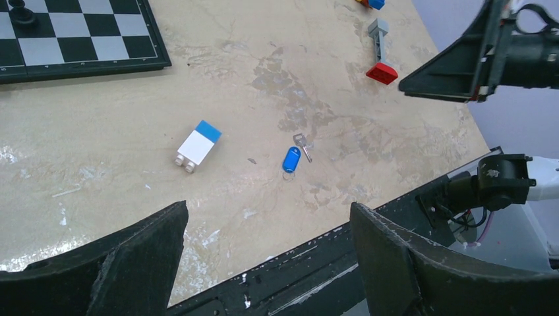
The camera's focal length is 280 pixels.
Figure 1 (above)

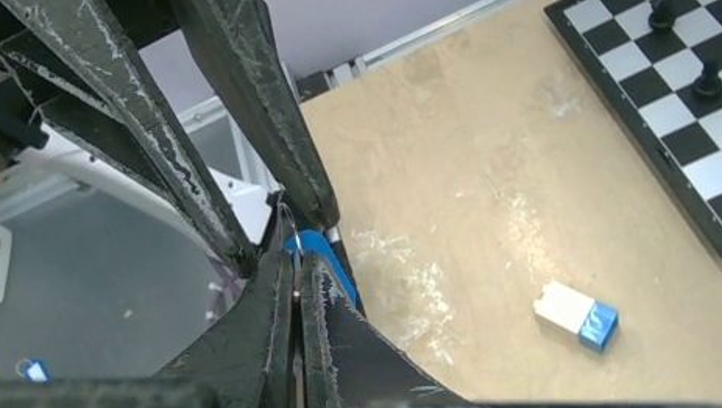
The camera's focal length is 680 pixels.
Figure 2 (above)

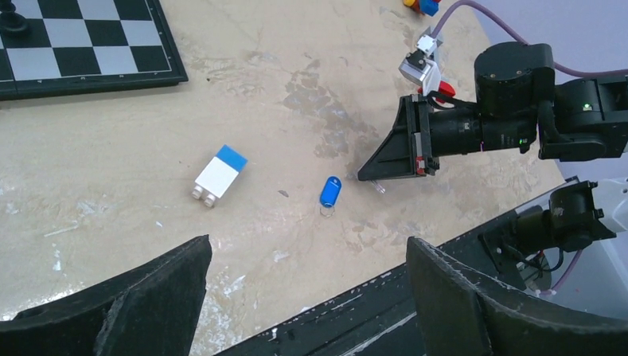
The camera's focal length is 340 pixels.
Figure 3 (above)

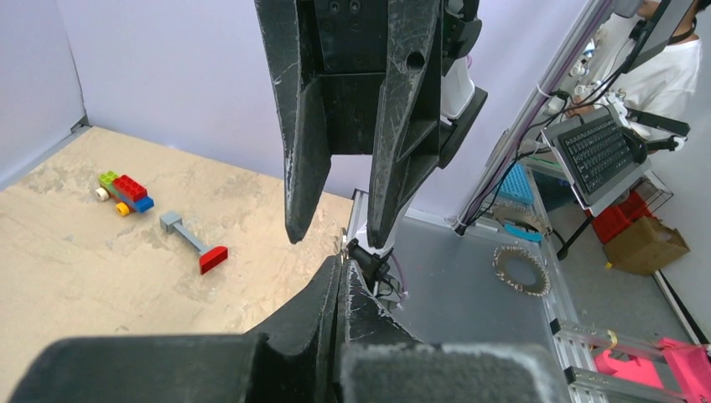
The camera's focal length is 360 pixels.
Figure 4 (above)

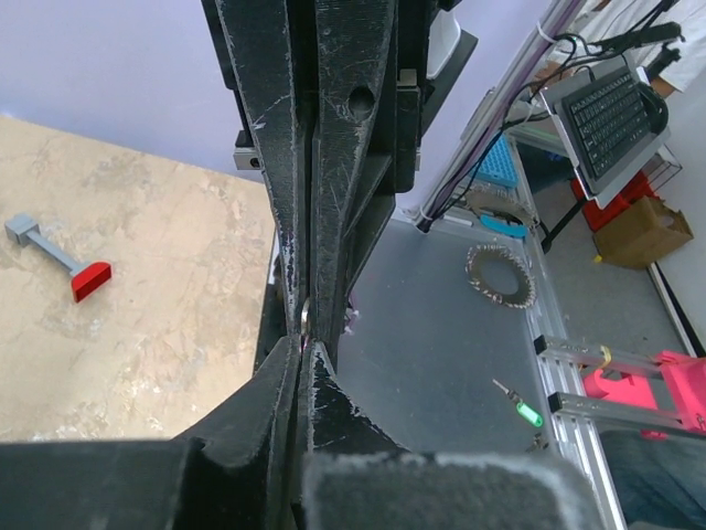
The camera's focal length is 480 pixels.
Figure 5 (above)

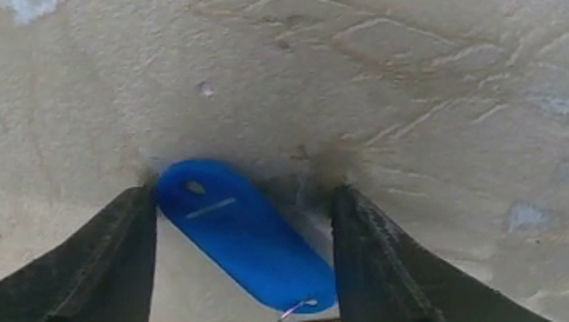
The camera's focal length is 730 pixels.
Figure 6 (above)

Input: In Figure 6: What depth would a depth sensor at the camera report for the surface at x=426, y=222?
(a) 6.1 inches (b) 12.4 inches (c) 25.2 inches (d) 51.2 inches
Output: a
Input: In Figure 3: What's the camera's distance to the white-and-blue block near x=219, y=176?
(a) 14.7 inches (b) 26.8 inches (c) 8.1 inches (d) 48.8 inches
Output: a
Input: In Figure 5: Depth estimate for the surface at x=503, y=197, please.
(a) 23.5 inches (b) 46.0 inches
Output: b
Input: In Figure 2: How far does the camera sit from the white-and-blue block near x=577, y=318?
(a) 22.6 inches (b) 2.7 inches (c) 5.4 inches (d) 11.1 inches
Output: a
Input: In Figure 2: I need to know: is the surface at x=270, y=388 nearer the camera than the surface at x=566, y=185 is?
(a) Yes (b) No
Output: a
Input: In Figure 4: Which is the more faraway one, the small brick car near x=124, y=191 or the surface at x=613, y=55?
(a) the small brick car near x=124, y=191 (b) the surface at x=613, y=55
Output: b
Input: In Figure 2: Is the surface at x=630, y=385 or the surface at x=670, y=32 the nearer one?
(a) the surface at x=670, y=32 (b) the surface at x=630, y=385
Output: b
